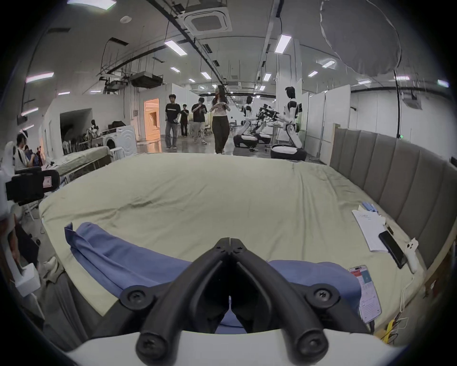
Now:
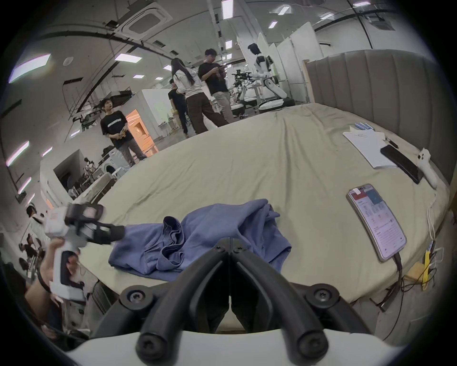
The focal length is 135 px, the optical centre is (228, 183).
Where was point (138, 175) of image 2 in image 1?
[139, 169]
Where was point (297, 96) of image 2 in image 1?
[310, 149]
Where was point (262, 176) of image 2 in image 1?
[279, 234]
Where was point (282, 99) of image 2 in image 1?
[296, 148]
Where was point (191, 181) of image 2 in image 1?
[202, 209]
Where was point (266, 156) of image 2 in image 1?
[284, 212]
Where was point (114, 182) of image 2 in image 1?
[109, 160]
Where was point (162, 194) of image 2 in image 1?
[165, 209]
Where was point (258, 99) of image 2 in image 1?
[272, 138]
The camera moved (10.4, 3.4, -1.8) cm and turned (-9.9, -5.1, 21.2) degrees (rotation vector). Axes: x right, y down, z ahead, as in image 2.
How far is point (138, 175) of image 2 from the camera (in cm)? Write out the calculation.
Match in image 1: (139, 169)
Lens distortion: too large to triangulate
Estimated depth ~ 82.7 cm
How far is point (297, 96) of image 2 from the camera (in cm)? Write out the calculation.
Match in image 1: (310, 149)
Lens distortion: too large to triangulate
Estimated depth ~ 292.7 cm
